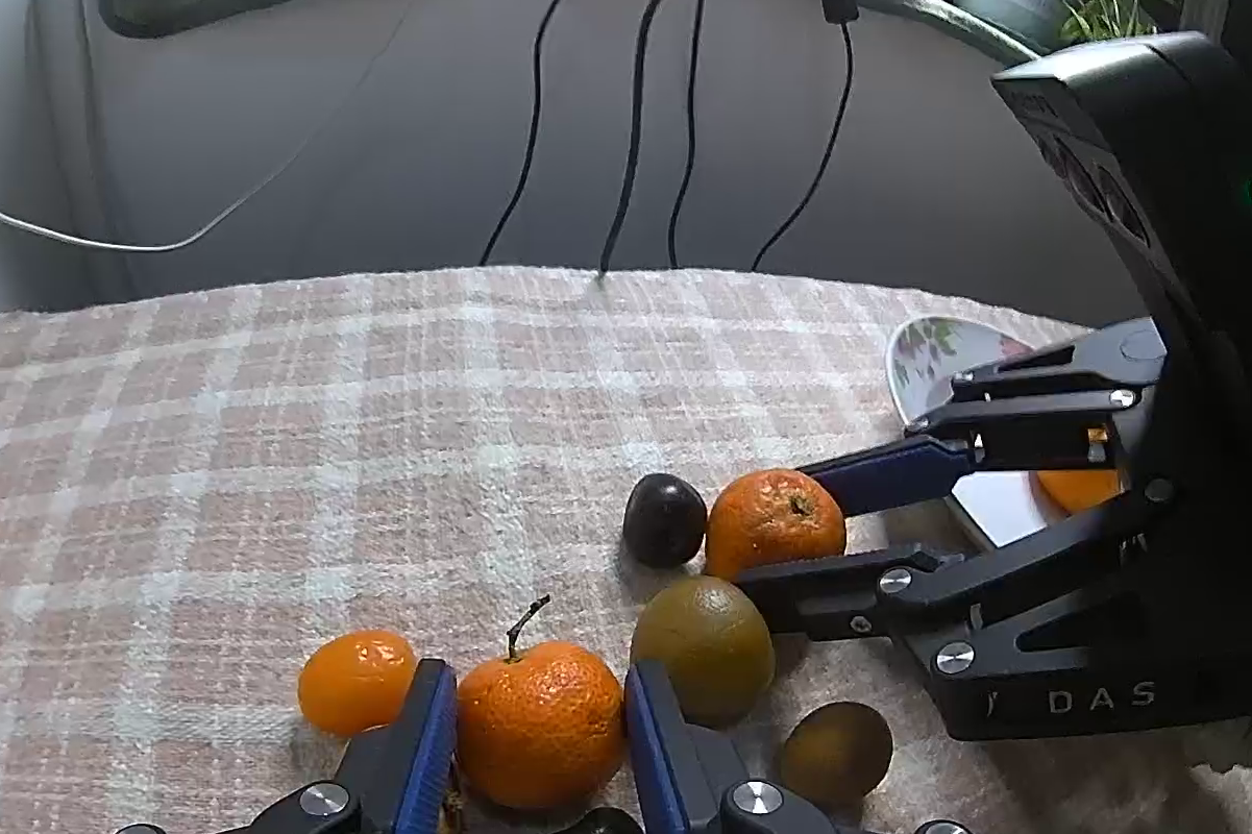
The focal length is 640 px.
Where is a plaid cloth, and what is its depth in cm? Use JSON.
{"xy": [127, 514], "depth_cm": 16.8}
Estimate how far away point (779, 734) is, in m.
0.148
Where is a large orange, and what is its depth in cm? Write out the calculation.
Position in the image: (539, 721)
Opposite edges: (482, 663), (596, 788)
Span in pixels = sqrt((596 - 482)^2 + (788 - 663)^2) = 169 px
Physical span: about 3.3 cm
Distance = focal length * physical span / span in pixels = 640 * 3.3 / 169 = 12.5 cm
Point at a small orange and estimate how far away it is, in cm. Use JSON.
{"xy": [353, 684], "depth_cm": 12.8}
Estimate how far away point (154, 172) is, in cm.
31.7
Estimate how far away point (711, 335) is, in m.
0.259
